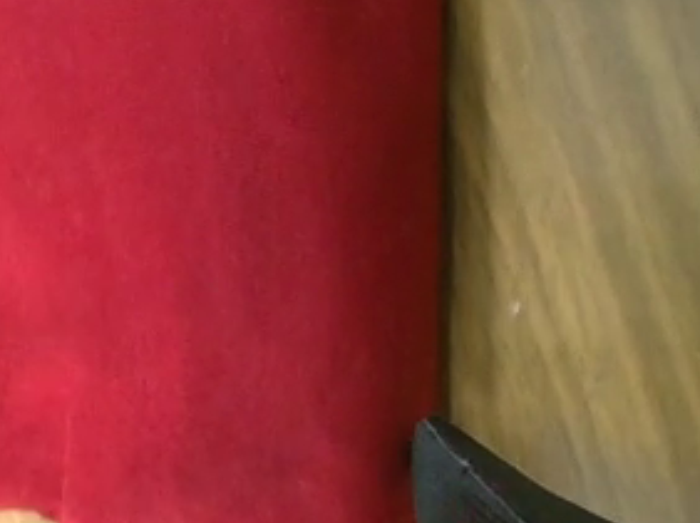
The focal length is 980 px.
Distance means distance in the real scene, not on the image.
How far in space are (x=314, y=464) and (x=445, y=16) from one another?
0.072m

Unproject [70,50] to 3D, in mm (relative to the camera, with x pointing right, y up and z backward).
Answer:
(-51, 39, -175)

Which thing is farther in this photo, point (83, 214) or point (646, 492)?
point (83, 214)

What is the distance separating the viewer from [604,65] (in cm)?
14.0

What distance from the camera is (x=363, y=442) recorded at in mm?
150

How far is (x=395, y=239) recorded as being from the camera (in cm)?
14.8

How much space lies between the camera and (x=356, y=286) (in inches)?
5.77

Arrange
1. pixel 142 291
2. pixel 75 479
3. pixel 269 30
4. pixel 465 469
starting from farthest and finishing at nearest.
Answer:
pixel 75 479 → pixel 142 291 → pixel 269 30 → pixel 465 469

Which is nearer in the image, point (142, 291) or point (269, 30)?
point (269, 30)

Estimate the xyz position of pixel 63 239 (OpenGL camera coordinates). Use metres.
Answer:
(-0.057, 0.005, -0.190)

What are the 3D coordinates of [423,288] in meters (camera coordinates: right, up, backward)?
(0.011, -0.004, -0.153)

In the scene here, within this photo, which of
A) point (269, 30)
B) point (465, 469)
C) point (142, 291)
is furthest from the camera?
point (142, 291)

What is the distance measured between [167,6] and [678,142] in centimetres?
7.9

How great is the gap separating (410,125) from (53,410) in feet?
0.372

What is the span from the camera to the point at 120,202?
17.4cm

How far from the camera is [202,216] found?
15.8 cm

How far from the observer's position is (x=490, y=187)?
0.154 m

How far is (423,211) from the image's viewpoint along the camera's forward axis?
0.151 metres

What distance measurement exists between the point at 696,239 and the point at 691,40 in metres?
0.026

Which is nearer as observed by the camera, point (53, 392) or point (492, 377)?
point (492, 377)

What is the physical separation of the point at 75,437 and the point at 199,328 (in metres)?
0.058

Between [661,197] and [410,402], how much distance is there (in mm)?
47

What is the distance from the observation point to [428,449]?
0.463 feet
